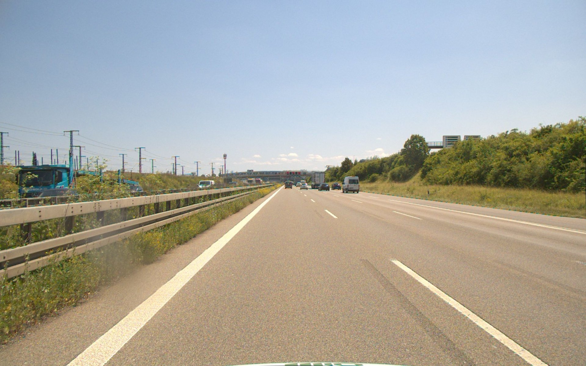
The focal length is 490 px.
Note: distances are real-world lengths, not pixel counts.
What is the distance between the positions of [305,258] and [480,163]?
5162 centimetres

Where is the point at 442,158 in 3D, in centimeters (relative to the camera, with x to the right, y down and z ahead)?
(2236, -322, 7598)

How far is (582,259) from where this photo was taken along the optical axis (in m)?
10.1

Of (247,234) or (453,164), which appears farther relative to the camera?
(453,164)

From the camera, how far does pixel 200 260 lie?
9618 millimetres

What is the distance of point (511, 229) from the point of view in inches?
661

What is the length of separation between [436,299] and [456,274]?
204cm

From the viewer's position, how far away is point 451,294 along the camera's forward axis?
22.4 feet

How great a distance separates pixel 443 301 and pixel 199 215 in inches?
405

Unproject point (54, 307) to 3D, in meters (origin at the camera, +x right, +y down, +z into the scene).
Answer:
(-2.76, 1.38, 5.61)

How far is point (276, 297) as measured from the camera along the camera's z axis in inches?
258

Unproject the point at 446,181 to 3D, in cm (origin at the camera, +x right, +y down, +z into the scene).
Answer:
(1891, 14, 6277)

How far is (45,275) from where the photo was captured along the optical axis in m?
5.88

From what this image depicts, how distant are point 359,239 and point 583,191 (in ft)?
85.2

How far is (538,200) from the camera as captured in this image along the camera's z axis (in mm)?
34566

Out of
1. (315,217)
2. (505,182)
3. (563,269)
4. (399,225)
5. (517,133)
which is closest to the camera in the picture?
(563,269)

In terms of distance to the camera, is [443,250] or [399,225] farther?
[399,225]

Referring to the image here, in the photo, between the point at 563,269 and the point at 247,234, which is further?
the point at 247,234

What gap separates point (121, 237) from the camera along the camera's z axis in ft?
29.4

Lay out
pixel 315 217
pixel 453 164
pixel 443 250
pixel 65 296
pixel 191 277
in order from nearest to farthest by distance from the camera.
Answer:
pixel 65 296 < pixel 191 277 < pixel 443 250 < pixel 315 217 < pixel 453 164

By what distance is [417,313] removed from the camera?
5.76 meters

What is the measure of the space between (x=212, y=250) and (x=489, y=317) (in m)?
6.80

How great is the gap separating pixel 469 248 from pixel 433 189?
161ft
